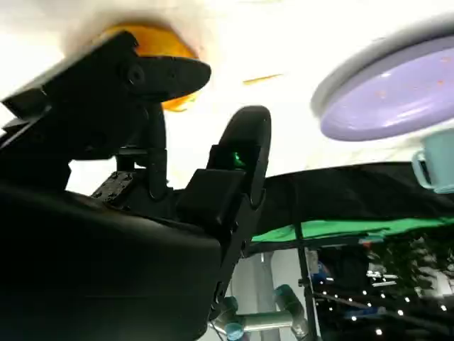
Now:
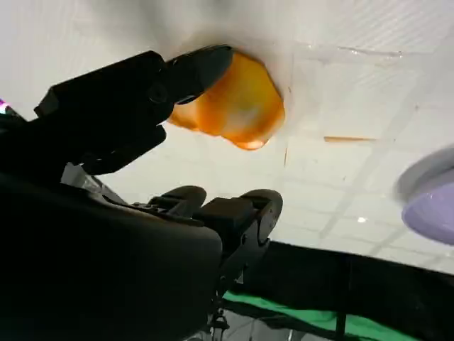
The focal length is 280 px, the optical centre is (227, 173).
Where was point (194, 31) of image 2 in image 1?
[95, 12]
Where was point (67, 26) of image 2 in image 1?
out of view
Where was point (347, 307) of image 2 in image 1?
[300, 217]
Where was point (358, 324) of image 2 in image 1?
[312, 227]
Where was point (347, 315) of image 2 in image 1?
[302, 223]
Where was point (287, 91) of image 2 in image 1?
[200, 50]
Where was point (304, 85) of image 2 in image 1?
[213, 41]
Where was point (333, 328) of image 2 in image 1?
[294, 237]
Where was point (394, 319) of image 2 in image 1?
[336, 213]
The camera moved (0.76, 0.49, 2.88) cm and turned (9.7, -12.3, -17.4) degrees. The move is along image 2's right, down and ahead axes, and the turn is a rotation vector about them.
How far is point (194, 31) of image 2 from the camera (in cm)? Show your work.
Match in image 1: (95, 12)
Lens distortion: small
Corrected for the turn = (95, 12) rotated by (-9.7, 12.3, 17.4) degrees = (209, 57)
Disparity in y = 57 − 31 = 26 px
Pixels from centre = 57 − 173 = -116 px
Depth = (focal length × move down − pixels from centre × move ahead) / disparity = (280 × 0.49 − (-116) × 2.88) / 26 = (137.2 − (-334.08)) / 26 = 471.28 / 26 = 18.1 cm
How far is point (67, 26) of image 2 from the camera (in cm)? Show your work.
Match in image 1: out of view, so can't triangulate
Estimated depth ≈ 22.1 cm
